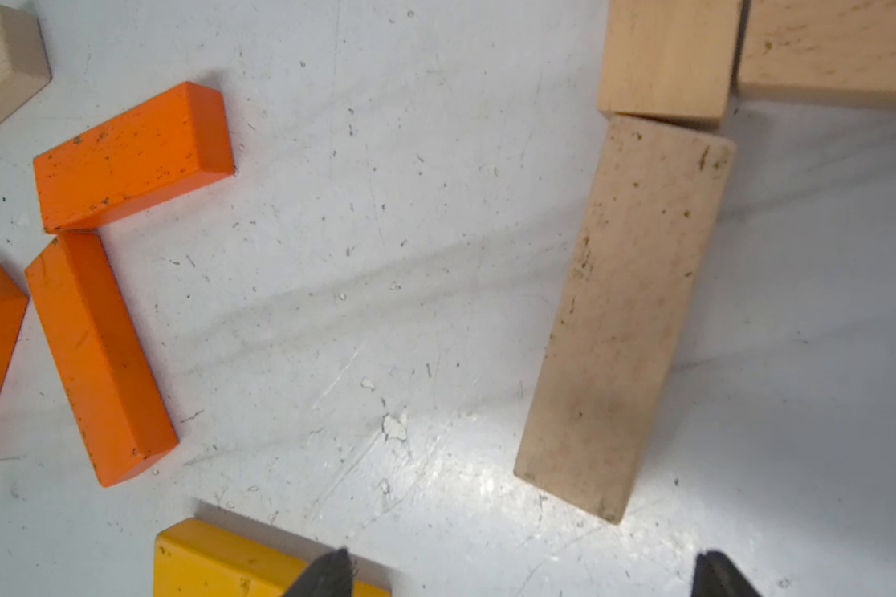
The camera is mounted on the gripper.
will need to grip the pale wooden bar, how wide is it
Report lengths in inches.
1.2 inches
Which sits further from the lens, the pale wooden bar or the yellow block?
the yellow block
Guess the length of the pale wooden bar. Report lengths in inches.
3.5 inches
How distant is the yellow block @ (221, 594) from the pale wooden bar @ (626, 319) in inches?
6.3 inches
